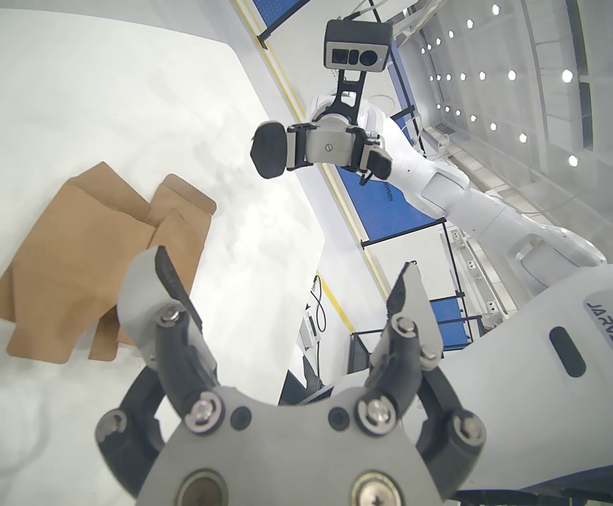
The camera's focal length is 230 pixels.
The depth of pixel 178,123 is 13.5 in.
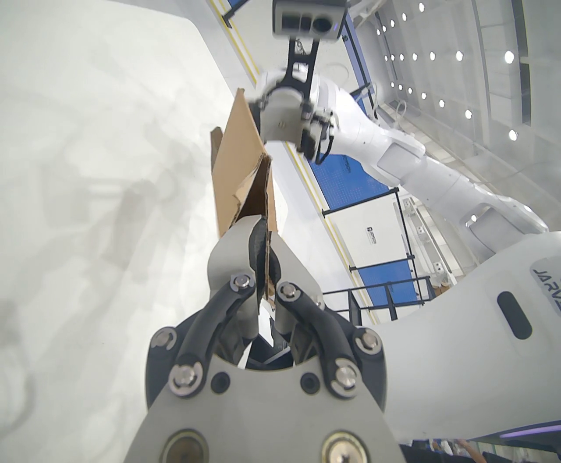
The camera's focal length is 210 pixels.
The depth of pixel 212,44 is 74.4 in.
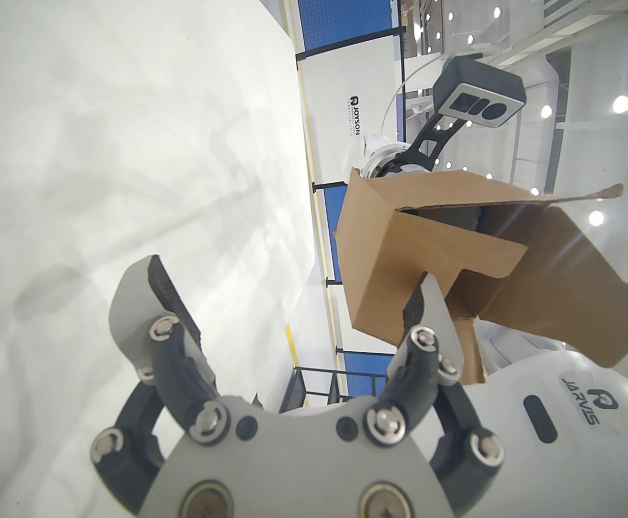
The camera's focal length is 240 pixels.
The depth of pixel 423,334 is 3.4 in.
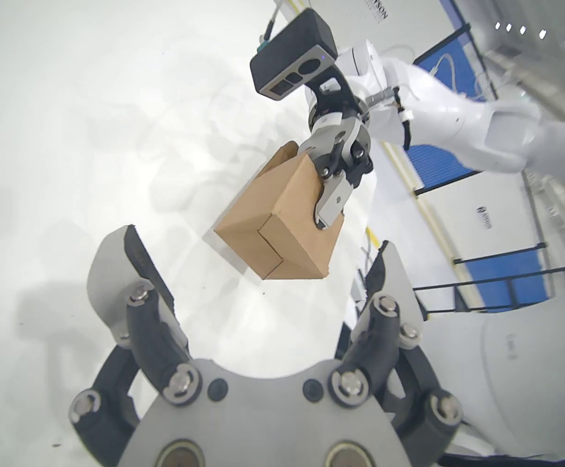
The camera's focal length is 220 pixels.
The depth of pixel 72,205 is 6.3 in.
